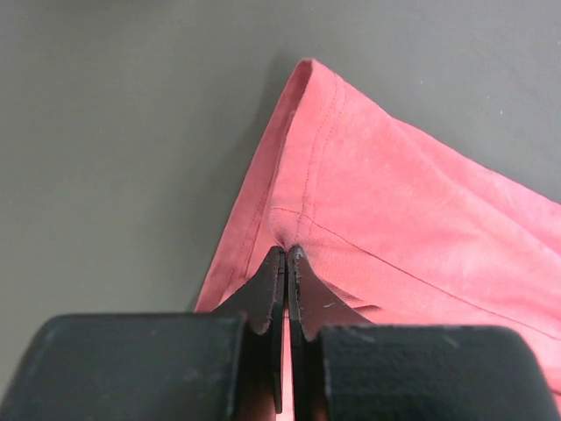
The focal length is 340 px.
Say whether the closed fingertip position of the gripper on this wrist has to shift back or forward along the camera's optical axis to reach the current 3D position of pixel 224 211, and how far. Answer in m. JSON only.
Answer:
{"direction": "forward", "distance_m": 0.051}

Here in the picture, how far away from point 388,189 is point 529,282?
4.89 inches

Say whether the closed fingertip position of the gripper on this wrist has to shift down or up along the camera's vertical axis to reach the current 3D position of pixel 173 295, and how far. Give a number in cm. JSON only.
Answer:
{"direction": "down", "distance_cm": 2.9}

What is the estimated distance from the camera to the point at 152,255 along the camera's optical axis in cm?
19.3

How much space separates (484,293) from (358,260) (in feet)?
0.307

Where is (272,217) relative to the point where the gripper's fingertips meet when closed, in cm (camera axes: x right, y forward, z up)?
(-0.8, 3.4, 1.5)

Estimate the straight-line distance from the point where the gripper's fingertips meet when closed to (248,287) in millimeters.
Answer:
52

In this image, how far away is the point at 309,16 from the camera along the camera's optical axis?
0.208m

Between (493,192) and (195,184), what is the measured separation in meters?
0.192

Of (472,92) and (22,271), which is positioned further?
(472,92)

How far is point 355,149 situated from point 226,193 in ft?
0.258

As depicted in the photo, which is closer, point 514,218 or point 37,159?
point 37,159

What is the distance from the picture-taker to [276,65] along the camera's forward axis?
205 millimetres

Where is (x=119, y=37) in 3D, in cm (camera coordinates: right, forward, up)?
(-9.1, 18.7, 9.6)

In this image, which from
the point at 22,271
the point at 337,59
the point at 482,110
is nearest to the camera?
the point at 22,271

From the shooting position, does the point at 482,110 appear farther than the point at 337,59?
Yes

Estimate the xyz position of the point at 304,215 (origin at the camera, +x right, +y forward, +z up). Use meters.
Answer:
(0.011, 0.190, -0.002)

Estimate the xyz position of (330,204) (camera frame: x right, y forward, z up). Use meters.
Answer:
(0.026, 0.197, 0.004)

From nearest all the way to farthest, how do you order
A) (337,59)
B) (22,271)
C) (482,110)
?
1. (22,271)
2. (337,59)
3. (482,110)

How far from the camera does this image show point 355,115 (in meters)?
0.192

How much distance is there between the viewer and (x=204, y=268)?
0.649 ft

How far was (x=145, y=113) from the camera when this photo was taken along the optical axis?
19.0cm

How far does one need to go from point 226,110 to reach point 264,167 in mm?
40

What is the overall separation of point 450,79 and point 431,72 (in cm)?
1.5

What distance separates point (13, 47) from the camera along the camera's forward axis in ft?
0.579

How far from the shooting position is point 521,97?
0.240m

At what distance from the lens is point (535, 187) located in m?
0.244
